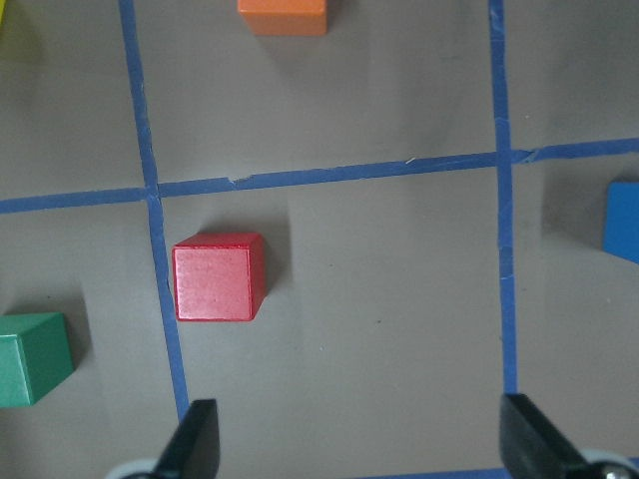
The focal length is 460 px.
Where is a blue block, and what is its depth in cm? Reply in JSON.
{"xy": [622, 217], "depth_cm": 30.3}
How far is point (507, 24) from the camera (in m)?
0.302
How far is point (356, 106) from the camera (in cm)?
31.3
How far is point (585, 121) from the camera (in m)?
0.311
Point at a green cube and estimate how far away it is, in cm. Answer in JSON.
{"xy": [36, 363], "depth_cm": 30.8}
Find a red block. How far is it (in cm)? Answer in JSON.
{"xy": [218, 268], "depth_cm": 28.4}
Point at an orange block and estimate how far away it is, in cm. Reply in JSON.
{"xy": [270, 17], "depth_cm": 26.9}
